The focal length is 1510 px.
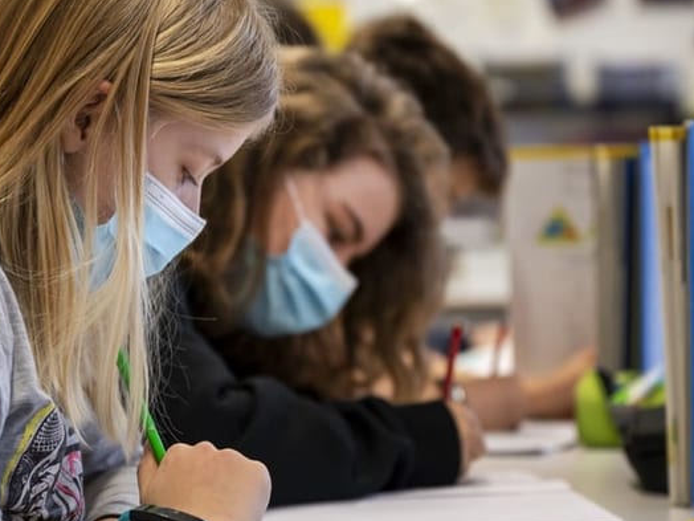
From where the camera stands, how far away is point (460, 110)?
2.13 m

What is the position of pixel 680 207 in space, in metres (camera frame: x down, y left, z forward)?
(-0.04, -0.28, 1.30)

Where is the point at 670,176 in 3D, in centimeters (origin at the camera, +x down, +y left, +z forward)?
(-7, -28, 130)

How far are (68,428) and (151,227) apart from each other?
0.49ft

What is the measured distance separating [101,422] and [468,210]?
3499 mm

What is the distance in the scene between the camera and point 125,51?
37.0 inches

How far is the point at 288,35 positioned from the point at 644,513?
1.16 metres

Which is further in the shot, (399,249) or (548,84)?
(548,84)

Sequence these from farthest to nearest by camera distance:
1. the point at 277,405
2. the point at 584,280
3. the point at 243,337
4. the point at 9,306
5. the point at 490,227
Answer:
the point at 490,227 → the point at 584,280 → the point at 243,337 → the point at 277,405 → the point at 9,306

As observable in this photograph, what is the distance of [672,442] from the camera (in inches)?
51.9

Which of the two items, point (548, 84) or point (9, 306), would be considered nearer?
point (9, 306)

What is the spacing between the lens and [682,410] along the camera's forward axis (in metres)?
1.31

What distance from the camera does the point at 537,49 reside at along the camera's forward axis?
5.03 m

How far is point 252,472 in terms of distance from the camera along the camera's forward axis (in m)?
0.98

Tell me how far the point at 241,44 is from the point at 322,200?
1.97 ft

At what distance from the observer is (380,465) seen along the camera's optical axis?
4.54 ft

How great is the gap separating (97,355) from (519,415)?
921 mm

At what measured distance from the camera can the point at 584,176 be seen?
1909 millimetres

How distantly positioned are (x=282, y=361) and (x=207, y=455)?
0.66 m

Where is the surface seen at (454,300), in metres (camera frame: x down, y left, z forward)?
(0.10, -0.28, 3.89)

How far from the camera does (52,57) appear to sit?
36.9 inches

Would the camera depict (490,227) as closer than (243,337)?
No

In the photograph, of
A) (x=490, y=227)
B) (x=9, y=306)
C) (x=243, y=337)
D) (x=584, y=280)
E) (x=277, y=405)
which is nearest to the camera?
(x=9, y=306)
